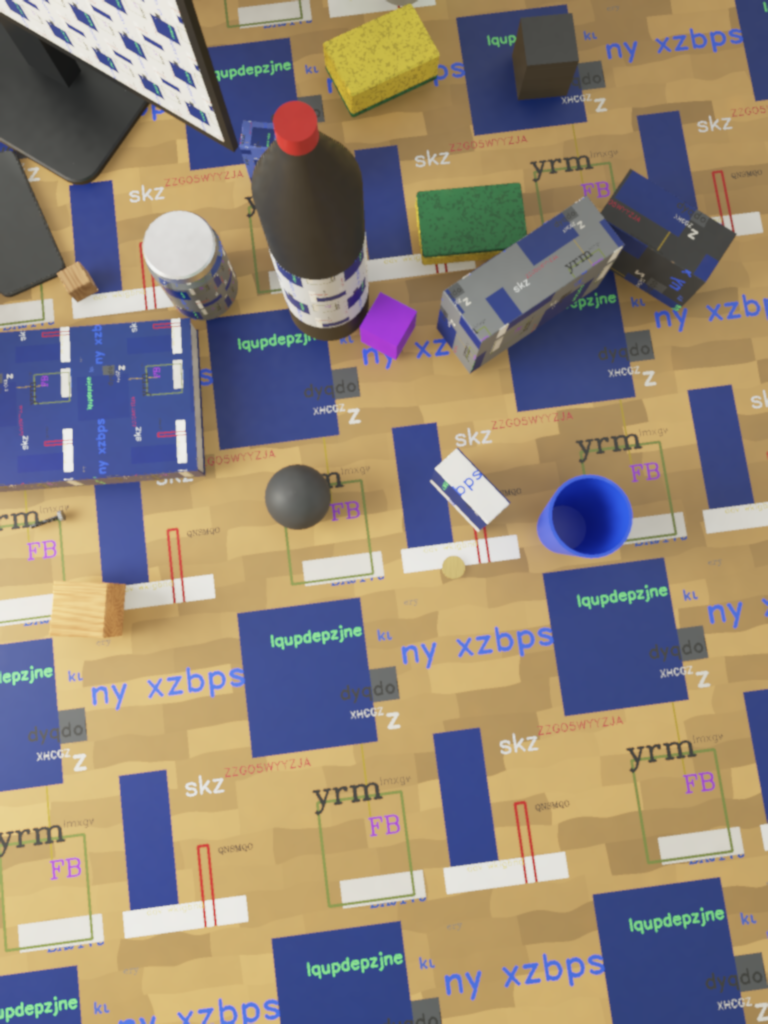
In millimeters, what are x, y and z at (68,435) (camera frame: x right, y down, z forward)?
(-322, -78, 772)

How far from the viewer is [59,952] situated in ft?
2.442

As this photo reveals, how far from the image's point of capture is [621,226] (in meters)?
0.756

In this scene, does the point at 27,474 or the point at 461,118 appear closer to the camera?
the point at 27,474

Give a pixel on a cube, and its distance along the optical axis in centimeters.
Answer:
[388,326], 77.7 centimeters

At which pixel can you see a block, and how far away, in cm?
(87, 609), 73.3 cm

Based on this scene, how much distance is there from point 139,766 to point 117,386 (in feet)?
1.273

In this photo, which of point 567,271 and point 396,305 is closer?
point 567,271

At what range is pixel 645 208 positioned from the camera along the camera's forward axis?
75.8cm

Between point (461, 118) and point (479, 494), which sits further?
point (461, 118)

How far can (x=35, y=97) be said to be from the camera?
84.5cm

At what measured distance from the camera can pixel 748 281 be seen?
0.828 metres

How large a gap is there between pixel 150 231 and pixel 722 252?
56.1 centimetres

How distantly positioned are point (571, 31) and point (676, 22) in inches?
6.19

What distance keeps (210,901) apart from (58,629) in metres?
0.308

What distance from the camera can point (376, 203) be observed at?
2.754 ft

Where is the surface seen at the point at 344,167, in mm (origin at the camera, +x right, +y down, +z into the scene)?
(-30, -260, 570)

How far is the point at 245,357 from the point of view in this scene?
2.684 feet

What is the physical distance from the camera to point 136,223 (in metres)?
0.837
